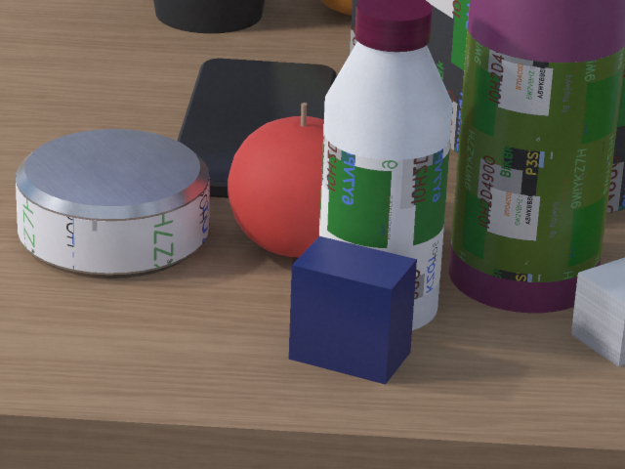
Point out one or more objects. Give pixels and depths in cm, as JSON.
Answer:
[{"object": "bottle", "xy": [390, 145], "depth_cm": 76.9}, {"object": "block", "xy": [352, 309], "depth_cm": 76.7}]

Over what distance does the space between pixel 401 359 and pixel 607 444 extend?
0.305 feet

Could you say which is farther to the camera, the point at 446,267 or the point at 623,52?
the point at 446,267

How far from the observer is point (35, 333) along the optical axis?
801mm

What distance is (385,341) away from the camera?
767 millimetres

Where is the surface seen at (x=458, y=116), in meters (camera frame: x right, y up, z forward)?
(0.071, 0.057, 0.956)

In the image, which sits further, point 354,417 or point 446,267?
point 446,267

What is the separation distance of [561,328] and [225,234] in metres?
0.161

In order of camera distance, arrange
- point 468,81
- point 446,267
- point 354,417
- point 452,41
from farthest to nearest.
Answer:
point 452,41 > point 446,267 > point 468,81 > point 354,417

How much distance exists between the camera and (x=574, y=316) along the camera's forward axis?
810 millimetres

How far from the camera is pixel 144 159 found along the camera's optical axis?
868 mm

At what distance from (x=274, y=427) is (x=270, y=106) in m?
0.275

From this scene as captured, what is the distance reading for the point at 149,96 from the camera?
3.324 ft

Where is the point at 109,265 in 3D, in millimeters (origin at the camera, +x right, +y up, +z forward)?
(-87, -13, 836)

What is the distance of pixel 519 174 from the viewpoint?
801 mm

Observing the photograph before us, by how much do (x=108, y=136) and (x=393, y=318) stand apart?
0.190 meters

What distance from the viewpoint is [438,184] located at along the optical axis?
78.9 centimetres

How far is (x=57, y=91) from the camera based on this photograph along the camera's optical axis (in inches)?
39.95
